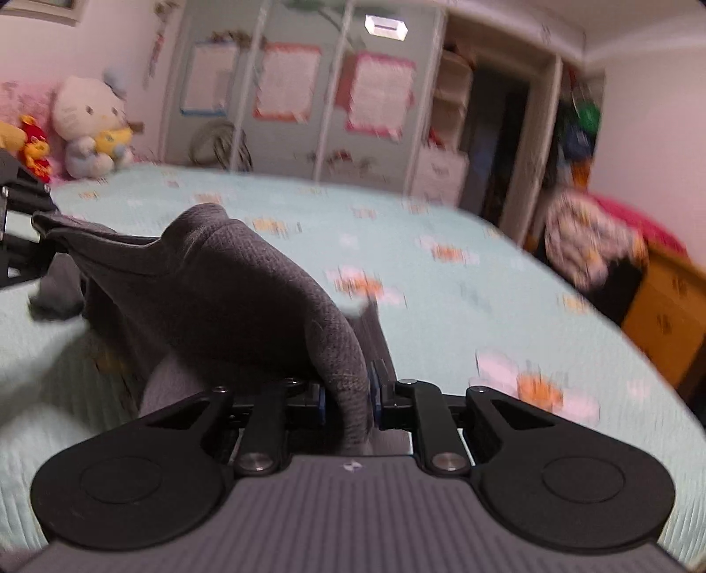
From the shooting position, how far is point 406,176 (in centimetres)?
237.0

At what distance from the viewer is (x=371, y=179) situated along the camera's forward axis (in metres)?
2.385

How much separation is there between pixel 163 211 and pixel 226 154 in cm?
183.5

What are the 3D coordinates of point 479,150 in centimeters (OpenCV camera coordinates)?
(146.9, -167.5, 351.6)

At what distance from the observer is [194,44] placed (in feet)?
6.212

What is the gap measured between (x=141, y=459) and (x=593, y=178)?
2773 mm

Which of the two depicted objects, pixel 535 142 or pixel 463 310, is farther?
pixel 535 142

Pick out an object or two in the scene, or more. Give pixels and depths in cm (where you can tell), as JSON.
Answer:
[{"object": "grey knit garment", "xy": [247, 300]}, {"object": "pale green bee-print bedspread", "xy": [463, 282], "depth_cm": 65.9}]

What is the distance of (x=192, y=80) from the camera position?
6.673 ft

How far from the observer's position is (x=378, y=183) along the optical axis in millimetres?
2395

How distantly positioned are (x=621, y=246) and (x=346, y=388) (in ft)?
4.714

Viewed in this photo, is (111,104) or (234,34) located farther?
(234,34)

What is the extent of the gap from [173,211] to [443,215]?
1.017m

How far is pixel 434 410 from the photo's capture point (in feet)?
0.262

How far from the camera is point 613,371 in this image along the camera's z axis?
404mm

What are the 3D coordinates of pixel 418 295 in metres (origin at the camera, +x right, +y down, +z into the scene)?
(0.107, 0.009, 0.565)

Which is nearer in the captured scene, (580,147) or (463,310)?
(463,310)

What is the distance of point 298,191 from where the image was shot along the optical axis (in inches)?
50.28
